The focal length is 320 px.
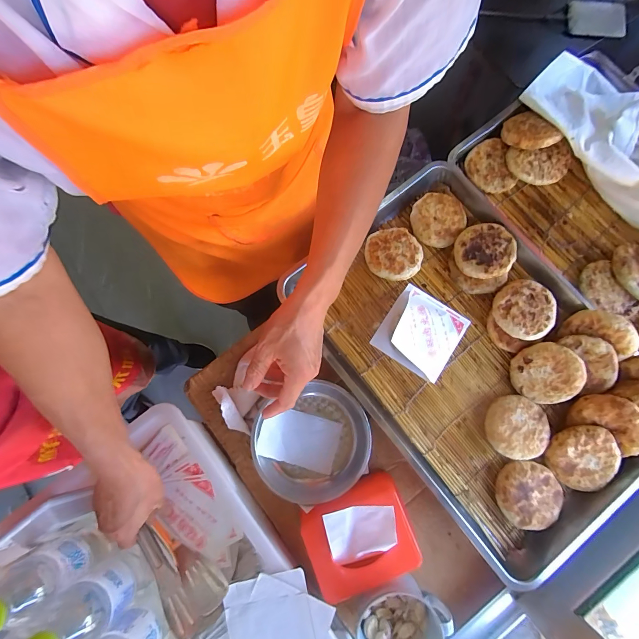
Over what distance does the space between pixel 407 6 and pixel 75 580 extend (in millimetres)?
635

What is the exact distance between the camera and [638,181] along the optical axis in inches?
19.20

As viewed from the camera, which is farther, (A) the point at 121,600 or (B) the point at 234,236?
(B) the point at 234,236

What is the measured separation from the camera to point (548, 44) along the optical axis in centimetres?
57.2

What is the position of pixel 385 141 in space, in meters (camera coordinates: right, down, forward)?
(0.068, -0.183, 0.332)

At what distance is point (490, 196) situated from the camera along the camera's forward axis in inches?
22.33

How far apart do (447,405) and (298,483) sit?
0.863ft

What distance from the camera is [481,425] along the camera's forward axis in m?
0.509

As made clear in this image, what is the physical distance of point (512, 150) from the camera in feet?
1.792

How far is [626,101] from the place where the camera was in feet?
1.823

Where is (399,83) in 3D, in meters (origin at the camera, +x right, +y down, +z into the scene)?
(0.072, -0.210, 0.289)

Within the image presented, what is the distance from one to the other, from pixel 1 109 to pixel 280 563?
0.488 m

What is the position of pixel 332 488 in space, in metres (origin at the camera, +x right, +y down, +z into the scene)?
(0.019, 0.242, 0.465)

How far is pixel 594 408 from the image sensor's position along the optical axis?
1.520 ft

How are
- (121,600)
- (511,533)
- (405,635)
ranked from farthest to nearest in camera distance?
(511,533)
(405,635)
(121,600)

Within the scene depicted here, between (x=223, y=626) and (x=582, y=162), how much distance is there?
83.1cm

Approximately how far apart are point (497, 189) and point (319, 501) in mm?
585

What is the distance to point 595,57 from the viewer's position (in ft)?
1.892

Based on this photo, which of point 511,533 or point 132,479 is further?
point 511,533

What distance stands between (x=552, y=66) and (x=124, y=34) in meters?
0.704

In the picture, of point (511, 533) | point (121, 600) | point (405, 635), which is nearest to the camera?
point (121, 600)

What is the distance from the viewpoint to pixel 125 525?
37.9cm
